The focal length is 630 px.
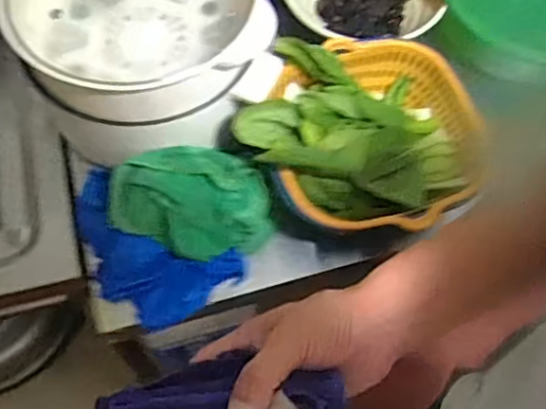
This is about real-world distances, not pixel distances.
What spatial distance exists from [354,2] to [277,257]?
375 mm

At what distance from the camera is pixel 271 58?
695mm

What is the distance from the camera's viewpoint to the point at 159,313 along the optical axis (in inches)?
26.50

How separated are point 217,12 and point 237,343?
16.96 inches

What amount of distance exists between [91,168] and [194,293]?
209 millimetres

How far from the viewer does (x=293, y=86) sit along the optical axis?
0.73m

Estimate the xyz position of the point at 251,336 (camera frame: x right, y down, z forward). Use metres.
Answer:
(-0.014, 0.090, 0.430)

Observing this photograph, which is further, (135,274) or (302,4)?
(302,4)

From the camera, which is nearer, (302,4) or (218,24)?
(218,24)

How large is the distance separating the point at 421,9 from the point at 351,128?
0.894 feet

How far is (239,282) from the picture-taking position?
685 millimetres

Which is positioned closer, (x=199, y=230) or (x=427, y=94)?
(x=199, y=230)

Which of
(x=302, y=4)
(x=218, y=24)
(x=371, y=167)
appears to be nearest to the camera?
(x=371, y=167)

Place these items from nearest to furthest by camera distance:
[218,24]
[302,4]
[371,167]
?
[371,167], [218,24], [302,4]

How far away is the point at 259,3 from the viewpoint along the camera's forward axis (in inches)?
25.50

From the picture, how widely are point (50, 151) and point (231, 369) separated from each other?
0.46 m

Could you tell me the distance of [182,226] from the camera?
66.7 centimetres

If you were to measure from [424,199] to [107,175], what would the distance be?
0.36 meters

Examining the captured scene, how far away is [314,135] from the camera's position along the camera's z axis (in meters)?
0.65

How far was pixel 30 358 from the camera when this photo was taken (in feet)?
4.07

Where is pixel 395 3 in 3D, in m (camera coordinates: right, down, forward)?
(0.163, -0.267, 0.827)

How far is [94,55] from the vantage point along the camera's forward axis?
2.330 feet

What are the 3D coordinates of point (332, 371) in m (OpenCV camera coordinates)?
(0.038, 0.107, 0.400)
